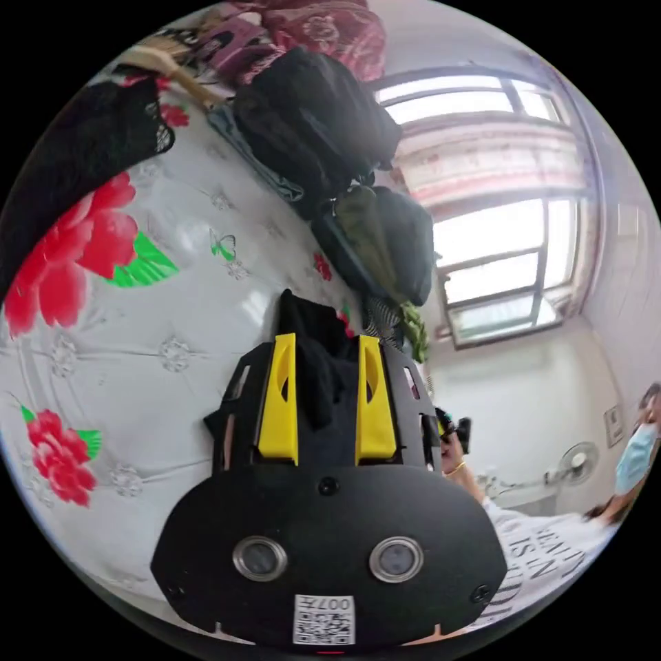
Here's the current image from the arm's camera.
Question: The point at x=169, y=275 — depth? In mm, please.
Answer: 164 mm or so.

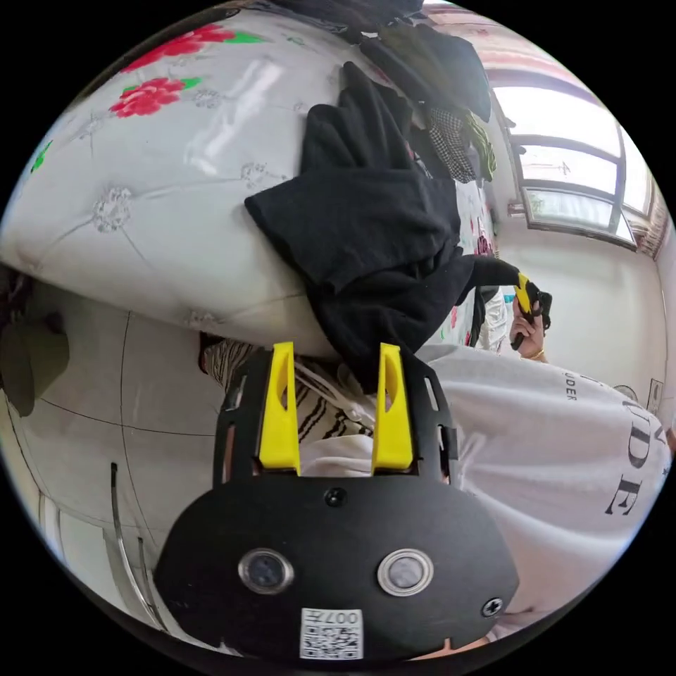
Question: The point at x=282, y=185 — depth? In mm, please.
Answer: 144 mm or so.

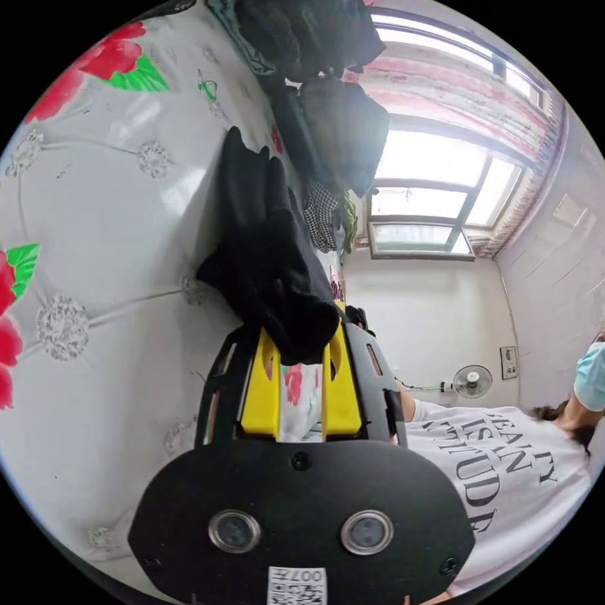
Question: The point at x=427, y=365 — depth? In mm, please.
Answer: 1967 mm or so.

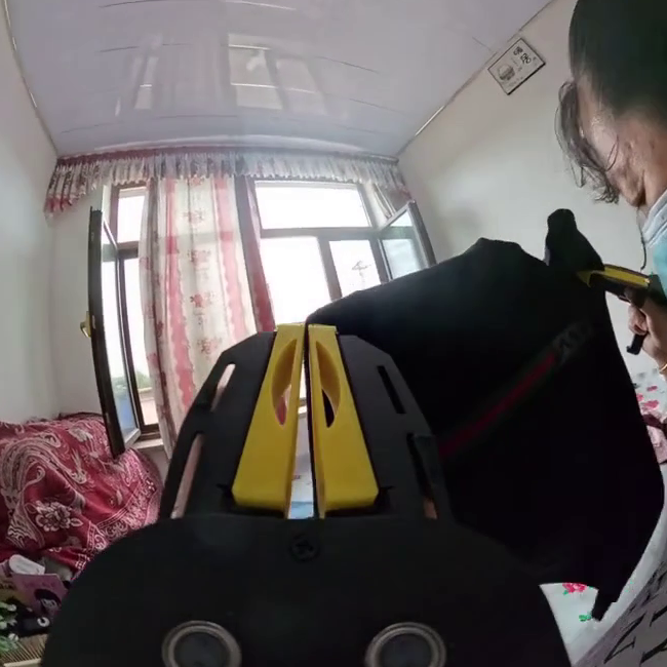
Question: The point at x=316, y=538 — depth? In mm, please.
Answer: 49 mm or so.

